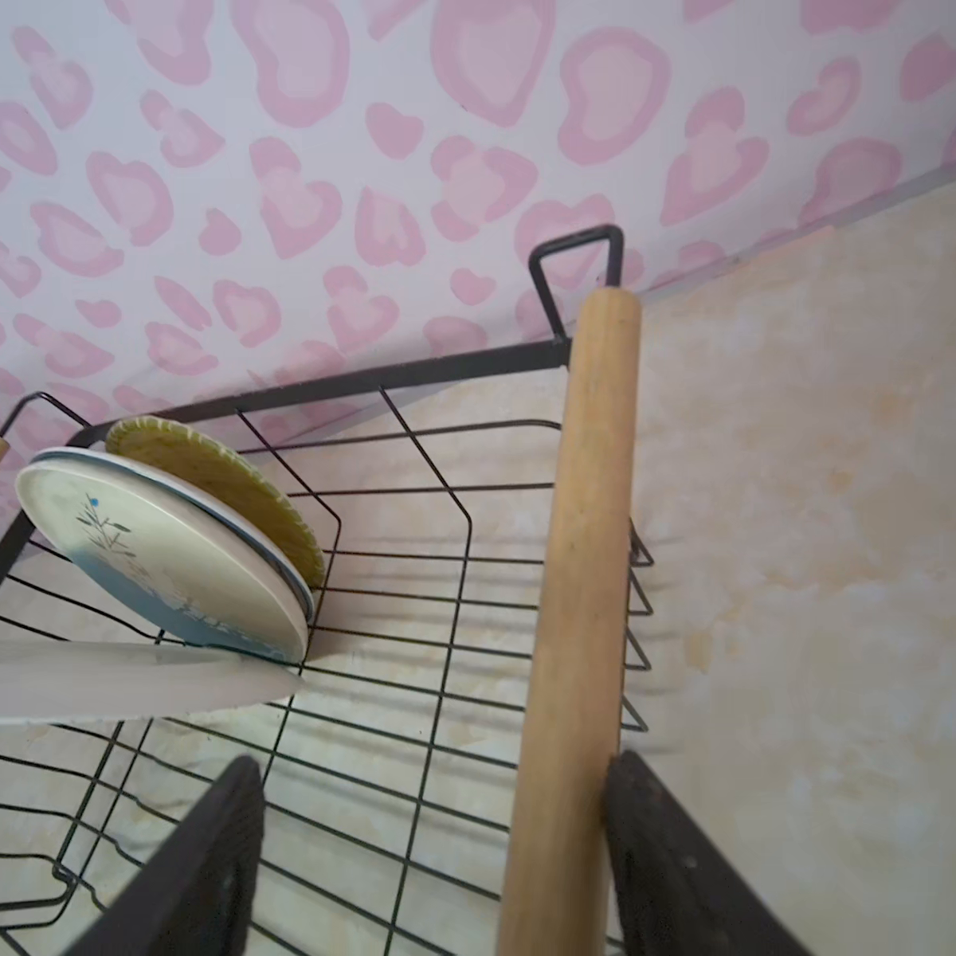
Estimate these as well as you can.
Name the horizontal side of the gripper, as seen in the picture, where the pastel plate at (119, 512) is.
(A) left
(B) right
A
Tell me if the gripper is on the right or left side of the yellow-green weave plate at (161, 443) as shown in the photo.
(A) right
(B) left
A
